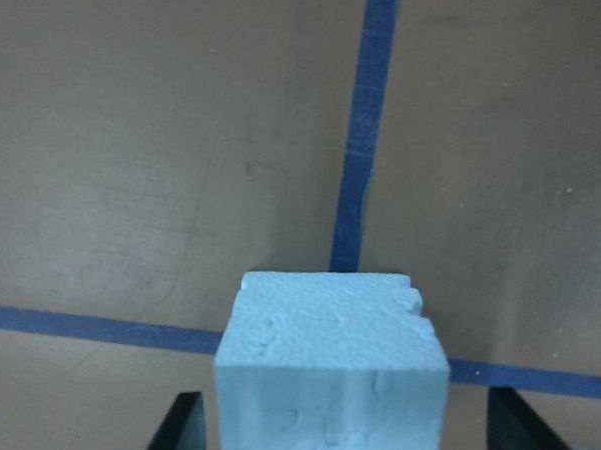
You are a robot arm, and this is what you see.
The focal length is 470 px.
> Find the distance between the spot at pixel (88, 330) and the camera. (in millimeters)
It's about 177 mm away.
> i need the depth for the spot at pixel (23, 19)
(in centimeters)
Around 14.8 cm.
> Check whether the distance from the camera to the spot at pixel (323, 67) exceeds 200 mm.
no
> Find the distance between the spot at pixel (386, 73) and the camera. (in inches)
The spot at pixel (386, 73) sits about 5.8 in away.
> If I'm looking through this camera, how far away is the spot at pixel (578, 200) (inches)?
Close to 6.1 in.
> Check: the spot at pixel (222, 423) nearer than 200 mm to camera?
yes
